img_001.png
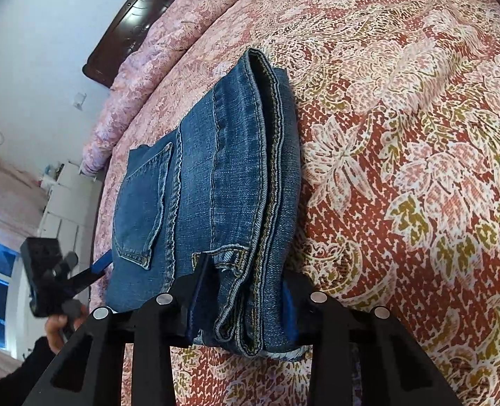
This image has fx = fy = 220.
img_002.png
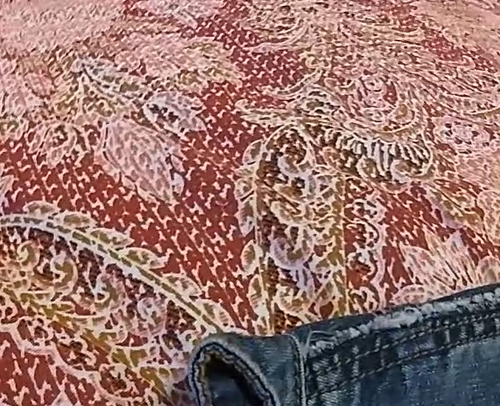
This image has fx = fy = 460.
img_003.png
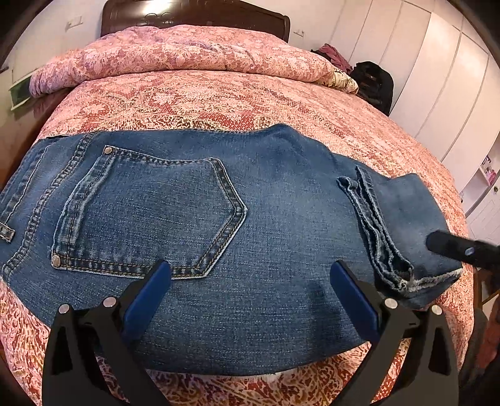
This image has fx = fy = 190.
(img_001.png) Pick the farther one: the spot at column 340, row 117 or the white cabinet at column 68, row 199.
The white cabinet at column 68, row 199, by depth.
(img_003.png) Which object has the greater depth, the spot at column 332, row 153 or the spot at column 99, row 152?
The spot at column 332, row 153 is further.
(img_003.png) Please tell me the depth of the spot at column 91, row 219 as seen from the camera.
The camera is 0.096 m from the spot at column 91, row 219.
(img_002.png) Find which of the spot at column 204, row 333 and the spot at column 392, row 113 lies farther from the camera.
It's the spot at column 392, row 113.
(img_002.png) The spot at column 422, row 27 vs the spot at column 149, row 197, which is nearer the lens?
Looks like the spot at column 149, row 197.
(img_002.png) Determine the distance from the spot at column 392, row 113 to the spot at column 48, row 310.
Roughly 0.144 m.
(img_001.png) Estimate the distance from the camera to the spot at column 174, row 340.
About 0.060 m from the camera.
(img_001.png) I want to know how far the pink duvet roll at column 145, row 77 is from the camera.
Roughly 0.636 m from the viewpoint.
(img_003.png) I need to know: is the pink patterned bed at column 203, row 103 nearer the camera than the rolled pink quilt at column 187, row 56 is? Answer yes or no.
Yes
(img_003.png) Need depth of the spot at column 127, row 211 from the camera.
Around 0.111 m.
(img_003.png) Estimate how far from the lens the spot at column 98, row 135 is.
It's 0.143 m away.
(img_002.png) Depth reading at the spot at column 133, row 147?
I'd say 0.139 m.
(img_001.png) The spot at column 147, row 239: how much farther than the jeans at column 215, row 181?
I'd say 0.052 m.
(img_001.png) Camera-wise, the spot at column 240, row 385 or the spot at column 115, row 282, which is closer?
The spot at column 240, row 385, by the look of it.
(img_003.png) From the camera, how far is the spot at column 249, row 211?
That's 0.146 m.
